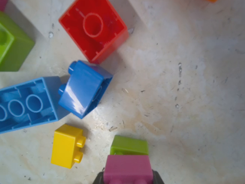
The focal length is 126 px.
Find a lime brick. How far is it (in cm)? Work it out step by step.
Position in the image: (129, 145)
Endpoints: (111, 144), (148, 145)
Apparent span = sqrt((148 - 111)**2 + (145 - 144)**2) = 37 px
Physical span ~ 3.2 cm
Distance = focal length * physical span / apparent span = 126 * 3.2 / 37 = 10.9 cm
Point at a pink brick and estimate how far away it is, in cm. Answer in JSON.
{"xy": [127, 168], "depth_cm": 7.8}
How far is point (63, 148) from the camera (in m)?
0.111
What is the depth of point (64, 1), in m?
0.099
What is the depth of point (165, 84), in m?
0.105
